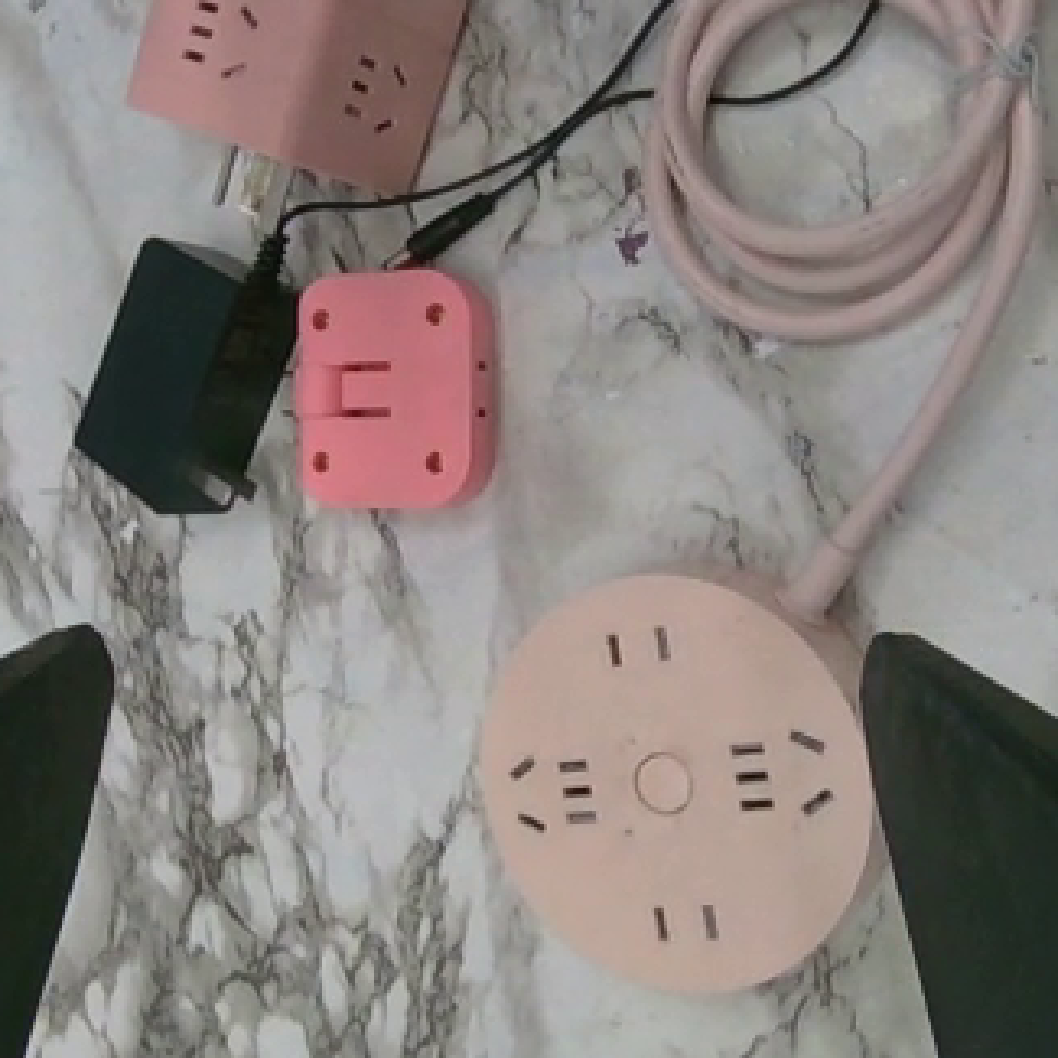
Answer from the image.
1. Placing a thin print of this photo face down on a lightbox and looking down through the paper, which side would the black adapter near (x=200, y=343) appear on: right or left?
right
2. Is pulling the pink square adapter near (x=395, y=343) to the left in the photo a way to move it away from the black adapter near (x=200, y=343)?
no
